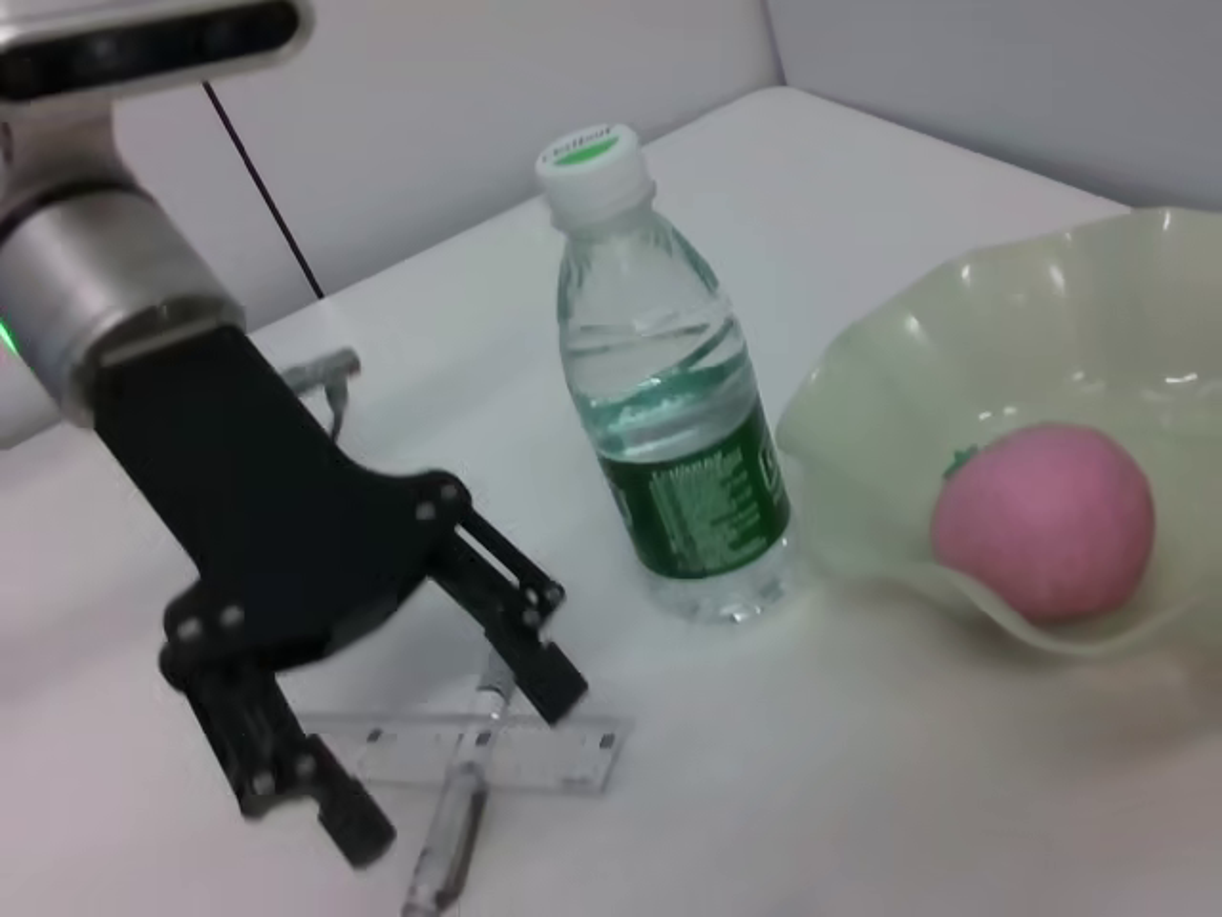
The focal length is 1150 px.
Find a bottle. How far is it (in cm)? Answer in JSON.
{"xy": [659, 373], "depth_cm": 35.7}
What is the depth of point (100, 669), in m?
0.514
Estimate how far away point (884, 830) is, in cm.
33.5
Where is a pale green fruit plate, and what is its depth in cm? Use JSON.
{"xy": [1093, 323], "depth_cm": 44.3}
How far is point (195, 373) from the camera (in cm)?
32.3
